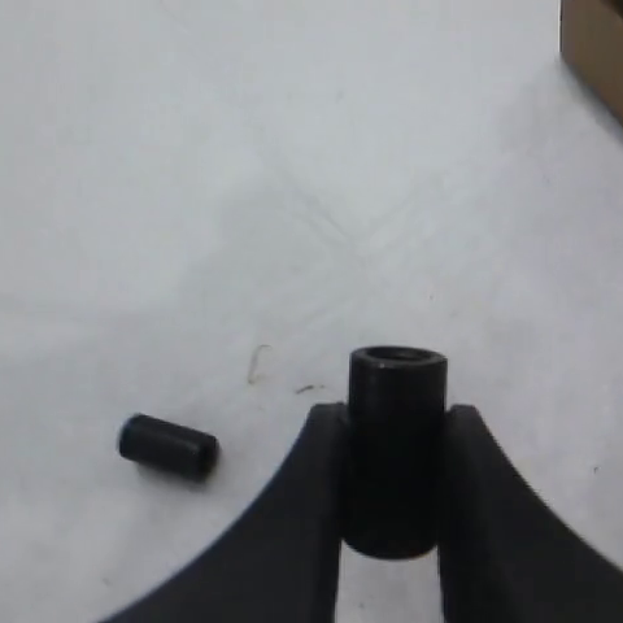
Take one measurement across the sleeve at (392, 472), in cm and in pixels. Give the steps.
Physical size ≈ 3.8 cm
Endpoints: (387, 559), (400, 346)
Apparent size = sqrt((400 - 387)^2 + (559 - 346)^2) = 213 px
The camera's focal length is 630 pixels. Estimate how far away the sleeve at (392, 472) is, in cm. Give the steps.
Depth = focal length * physical size / apparent size = 630 * 3.8 / 213 = 11.2 cm
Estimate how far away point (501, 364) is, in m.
0.224
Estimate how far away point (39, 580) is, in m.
0.232
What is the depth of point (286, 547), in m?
0.073
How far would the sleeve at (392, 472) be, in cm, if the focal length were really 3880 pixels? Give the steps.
Depth = focal length * physical size / apparent size = 3880 * 3.8 / 213 = 69.2 cm
